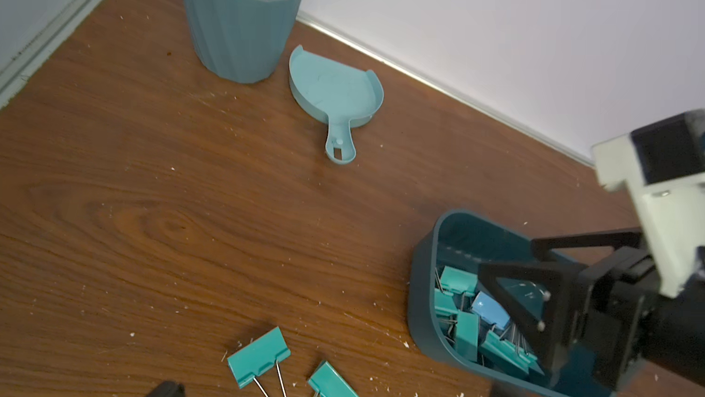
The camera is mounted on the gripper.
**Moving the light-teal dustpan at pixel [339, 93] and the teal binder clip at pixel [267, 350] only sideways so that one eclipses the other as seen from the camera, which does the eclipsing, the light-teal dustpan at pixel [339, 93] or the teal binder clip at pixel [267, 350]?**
the teal binder clip

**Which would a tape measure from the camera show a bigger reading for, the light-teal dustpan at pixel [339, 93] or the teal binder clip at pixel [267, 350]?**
the light-teal dustpan

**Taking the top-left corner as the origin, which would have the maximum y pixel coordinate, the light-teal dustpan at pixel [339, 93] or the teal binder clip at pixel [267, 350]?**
the teal binder clip

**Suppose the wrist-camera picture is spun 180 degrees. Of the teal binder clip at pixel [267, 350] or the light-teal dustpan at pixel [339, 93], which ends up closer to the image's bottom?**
the light-teal dustpan

